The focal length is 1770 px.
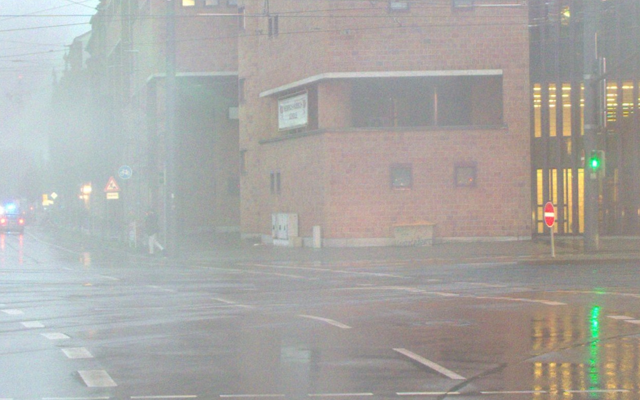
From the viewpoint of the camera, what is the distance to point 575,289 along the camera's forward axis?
30.7 meters

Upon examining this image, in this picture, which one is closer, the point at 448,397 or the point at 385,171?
the point at 448,397

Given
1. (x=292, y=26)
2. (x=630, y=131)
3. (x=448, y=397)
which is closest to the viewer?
(x=448, y=397)

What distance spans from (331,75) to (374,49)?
2253mm

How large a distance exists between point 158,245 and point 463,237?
17.9 meters

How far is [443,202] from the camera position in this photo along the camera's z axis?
2621 inches

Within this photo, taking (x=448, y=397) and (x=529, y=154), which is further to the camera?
(x=529, y=154)

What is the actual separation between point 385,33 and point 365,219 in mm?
6988

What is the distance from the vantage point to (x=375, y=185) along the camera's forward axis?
66.8 metres

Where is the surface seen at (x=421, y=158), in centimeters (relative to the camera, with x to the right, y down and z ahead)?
(385, -155, 6676)

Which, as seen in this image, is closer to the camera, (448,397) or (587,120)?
(448,397)

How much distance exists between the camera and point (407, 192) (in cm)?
6666

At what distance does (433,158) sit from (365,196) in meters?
2.92

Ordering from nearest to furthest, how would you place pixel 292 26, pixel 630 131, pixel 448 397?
pixel 448 397 < pixel 630 131 < pixel 292 26

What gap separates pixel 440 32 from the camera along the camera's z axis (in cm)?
6656

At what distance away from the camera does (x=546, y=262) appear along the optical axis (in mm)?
41823

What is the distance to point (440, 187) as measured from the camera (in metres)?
66.5

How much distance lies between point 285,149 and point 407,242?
11.9 metres

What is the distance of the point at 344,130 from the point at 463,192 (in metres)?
5.07

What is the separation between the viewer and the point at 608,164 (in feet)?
191

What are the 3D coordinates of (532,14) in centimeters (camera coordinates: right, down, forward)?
(795, -691, 6634)

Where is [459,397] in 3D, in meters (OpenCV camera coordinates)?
(1.12, 1.58, 14.24)

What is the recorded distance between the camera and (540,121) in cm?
6633
